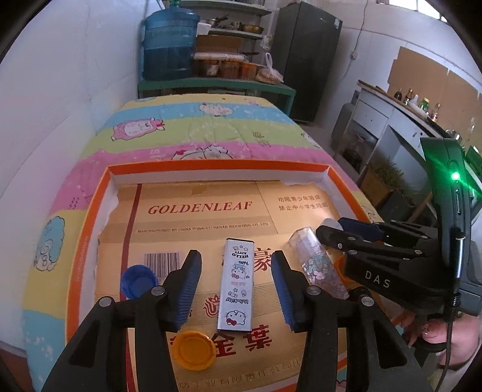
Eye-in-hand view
Which has more distance from the camera: the orange-rimmed tray or the silver Hello Kitty box? Answer in a sentence. Answer: The orange-rimmed tray is further away.
1 cm wide hole, the silver Hello Kitty box pass or not Answer: no
